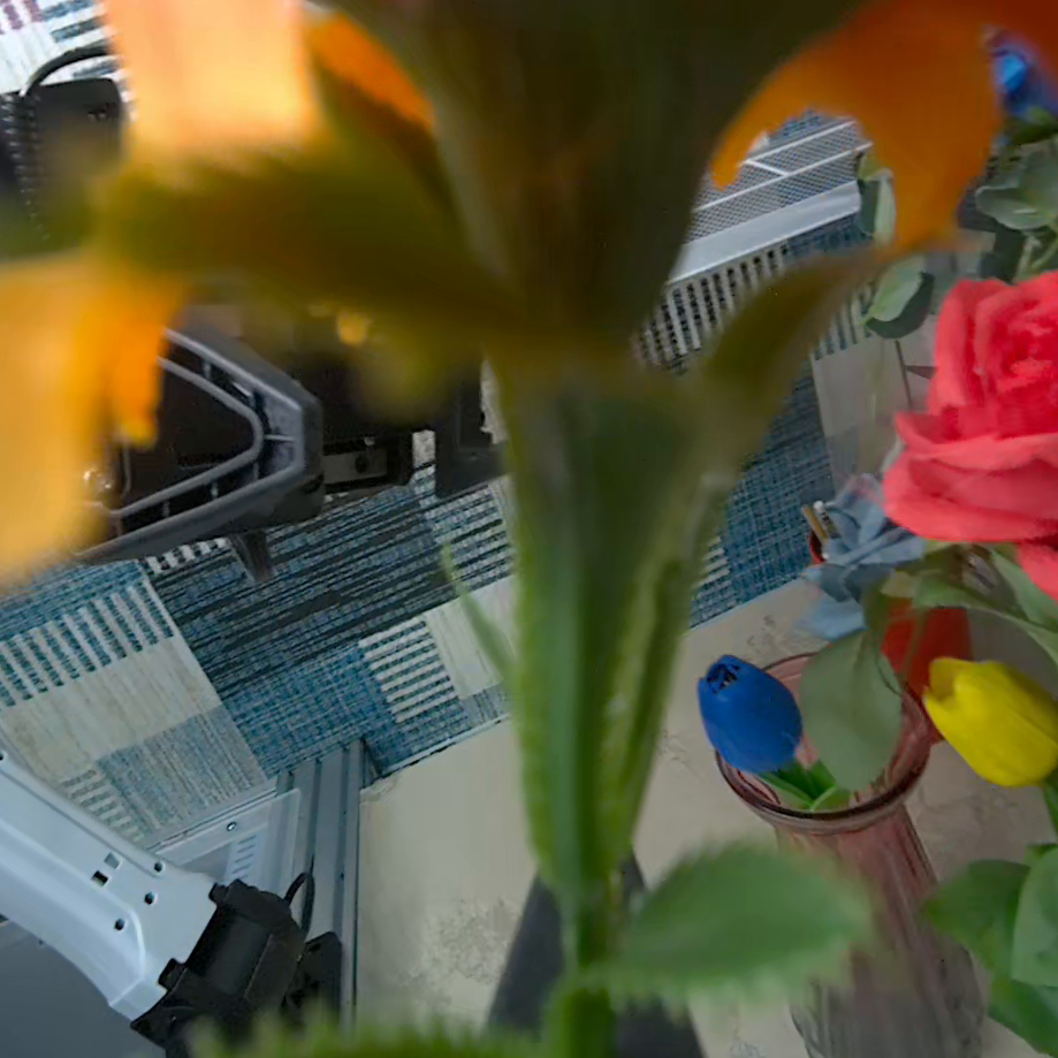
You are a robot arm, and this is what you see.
Is the blue tulip at pixel (748,708) narrow enough to grasp if the fingers open to 2cm? No.
is the yellow tulip at pixel (994,713) left or right of the blue tulip at pixel (748,708) in this picture? Right.
Does the yellow tulip at pixel (994,713) span more than 2cm in width? Yes.
